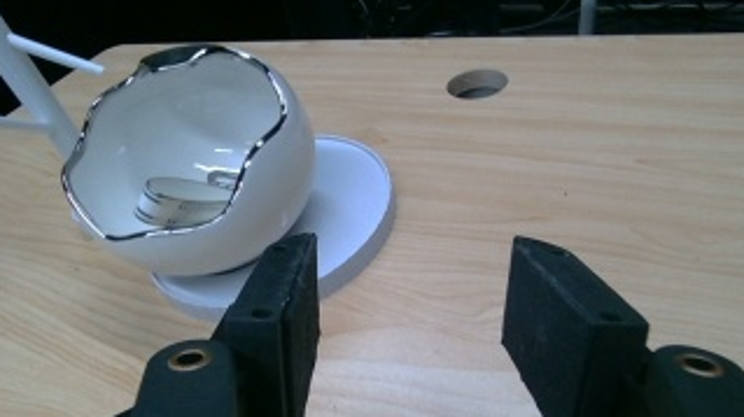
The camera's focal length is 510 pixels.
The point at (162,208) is 83mm above the tabletop.
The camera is 212mm above the tabletop.
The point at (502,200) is 0mm above the tabletop.
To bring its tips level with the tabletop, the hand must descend 128mm.
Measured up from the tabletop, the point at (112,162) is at 71mm.
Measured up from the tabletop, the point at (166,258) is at 55mm.
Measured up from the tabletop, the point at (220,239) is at 59mm.
